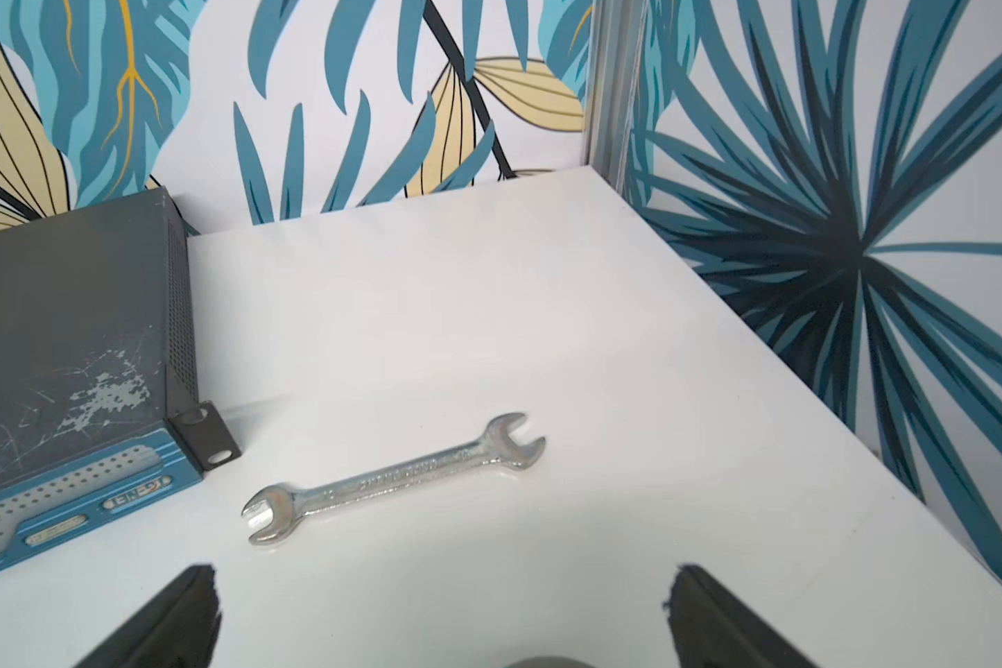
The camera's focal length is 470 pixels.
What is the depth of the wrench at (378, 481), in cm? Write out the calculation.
Real span ≈ 14.0 cm
Edges: (247, 520), (517, 441)
Span in pixels = √((517 - 247)² + (520 - 441)²) = 281 px
Depth = focal length × real span / span in pixels = 470 × 14.0 / 281 = 23.4 cm
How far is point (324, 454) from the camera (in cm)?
25.4
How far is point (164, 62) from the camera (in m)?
0.40
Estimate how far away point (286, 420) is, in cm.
27.3
